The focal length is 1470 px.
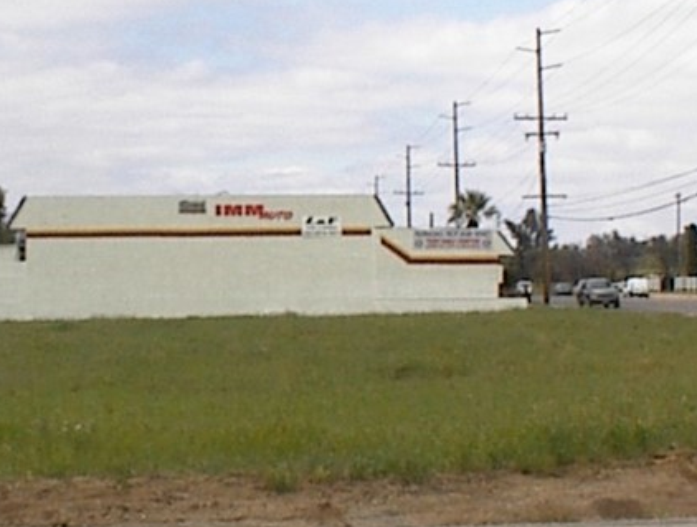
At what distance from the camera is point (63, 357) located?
4118 centimetres

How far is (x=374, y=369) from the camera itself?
113 feet

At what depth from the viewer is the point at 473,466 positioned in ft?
52.7

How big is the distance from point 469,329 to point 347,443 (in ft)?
118

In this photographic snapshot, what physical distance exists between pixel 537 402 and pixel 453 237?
56309 mm

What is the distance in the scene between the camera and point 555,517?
540 inches

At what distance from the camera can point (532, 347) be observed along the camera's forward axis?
135 feet

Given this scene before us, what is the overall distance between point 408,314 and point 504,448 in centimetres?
5528

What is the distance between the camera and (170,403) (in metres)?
24.7

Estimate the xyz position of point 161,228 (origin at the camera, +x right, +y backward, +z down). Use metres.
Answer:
(-9.75, -76.05, -1.79)

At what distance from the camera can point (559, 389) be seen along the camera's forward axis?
2662cm

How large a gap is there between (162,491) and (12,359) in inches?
1076

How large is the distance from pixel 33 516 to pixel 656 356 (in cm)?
2401

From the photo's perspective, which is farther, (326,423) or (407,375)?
(407,375)

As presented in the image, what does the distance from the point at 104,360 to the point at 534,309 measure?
3977 cm

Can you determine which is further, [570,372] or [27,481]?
[570,372]

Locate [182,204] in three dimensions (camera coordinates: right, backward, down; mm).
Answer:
(-8677, -76527, -3098)

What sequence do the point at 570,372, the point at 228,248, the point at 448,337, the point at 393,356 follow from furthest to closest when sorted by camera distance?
the point at 228,248 → the point at 448,337 → the point at 393,356 → the point at 570,372

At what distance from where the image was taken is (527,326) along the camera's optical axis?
182ft

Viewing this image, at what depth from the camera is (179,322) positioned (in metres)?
65.8

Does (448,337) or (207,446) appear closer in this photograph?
(207,446)

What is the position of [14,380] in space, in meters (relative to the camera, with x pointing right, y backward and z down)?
(-7.45, -32.28, 2.63)

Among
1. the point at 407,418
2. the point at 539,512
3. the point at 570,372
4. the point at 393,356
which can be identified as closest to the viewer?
the point at 539,512
